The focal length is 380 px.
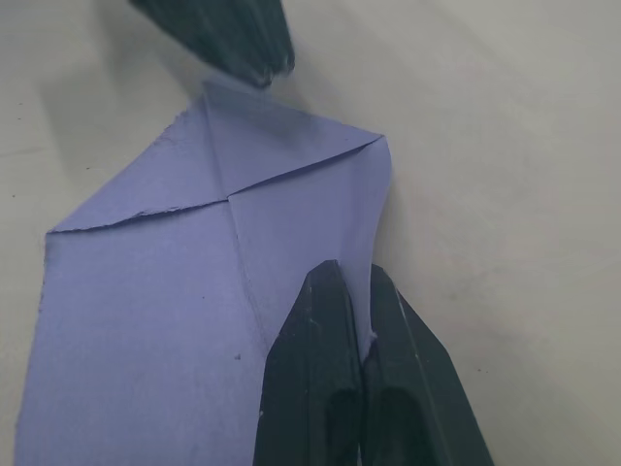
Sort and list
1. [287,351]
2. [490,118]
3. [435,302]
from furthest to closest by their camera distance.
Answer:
[490,118]
[435,302]
[287,351]

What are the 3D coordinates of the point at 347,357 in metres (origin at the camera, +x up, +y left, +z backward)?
(-0.021, -0.006, -0.063)

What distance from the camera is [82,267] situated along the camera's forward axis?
0.101 meters

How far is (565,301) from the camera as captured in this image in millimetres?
100

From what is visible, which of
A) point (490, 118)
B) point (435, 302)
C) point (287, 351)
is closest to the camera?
point (287, 351)

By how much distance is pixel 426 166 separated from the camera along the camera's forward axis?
0.117 metres

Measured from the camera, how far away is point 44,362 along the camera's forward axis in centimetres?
9.1

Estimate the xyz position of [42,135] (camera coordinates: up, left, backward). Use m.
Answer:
(0.032, 0.089, -0.124)

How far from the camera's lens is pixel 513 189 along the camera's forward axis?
4.53 inches

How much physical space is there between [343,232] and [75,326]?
7.3 cm

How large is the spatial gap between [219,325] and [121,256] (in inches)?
1.36

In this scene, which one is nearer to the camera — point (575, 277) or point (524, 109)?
point (575, 277)

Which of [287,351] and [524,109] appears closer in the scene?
[287,351]

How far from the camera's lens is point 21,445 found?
8.4 centimetres

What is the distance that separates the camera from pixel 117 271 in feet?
0.330

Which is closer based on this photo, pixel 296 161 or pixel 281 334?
pixel 281 334

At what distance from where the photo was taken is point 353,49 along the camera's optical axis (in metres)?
0.142

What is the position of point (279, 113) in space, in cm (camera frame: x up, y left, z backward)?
(3.8, 1.0, -12.4)

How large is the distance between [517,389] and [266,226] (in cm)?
7.5

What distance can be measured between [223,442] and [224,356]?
0.018 metres

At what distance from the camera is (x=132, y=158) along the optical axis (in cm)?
12.1

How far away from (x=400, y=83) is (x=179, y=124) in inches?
3.06

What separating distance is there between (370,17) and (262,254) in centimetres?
11.0
